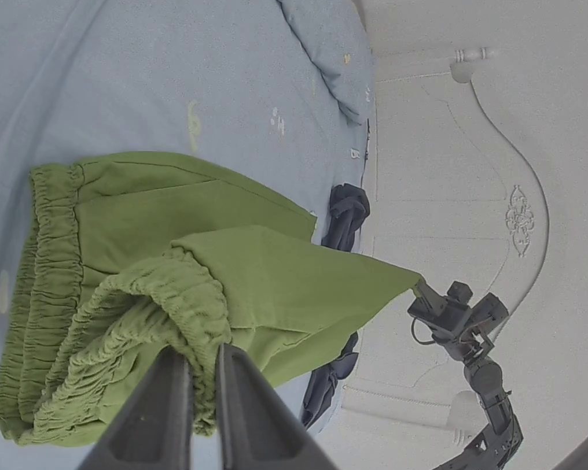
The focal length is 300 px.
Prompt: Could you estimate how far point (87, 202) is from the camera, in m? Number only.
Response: 0.163

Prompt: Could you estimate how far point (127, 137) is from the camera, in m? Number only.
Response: 0.198

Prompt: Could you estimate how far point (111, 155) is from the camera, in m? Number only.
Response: 0.183

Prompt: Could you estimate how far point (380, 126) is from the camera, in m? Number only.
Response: 1.220

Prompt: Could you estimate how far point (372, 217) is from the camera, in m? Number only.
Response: 1.151

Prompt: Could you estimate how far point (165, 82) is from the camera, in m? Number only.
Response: 0.228

